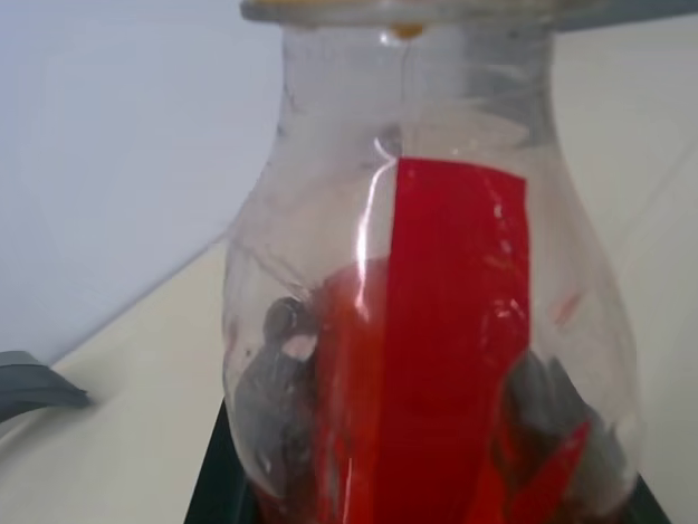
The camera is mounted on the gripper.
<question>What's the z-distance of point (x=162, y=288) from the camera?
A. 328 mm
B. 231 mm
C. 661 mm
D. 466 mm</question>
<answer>D. 466 mm</answer>
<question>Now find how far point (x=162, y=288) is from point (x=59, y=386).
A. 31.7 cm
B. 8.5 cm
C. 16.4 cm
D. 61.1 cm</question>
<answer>C. 16.4 cm</answer>
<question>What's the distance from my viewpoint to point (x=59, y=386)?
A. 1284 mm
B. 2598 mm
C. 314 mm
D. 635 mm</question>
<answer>C. 314 mm</answer>
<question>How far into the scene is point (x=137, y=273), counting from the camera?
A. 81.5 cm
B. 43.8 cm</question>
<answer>B. 43.8 cm</answer>
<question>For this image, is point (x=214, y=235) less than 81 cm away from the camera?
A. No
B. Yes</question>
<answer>B. Yes</answer>
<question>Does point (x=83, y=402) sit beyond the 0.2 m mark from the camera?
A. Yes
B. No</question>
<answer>A. Yes</answer>
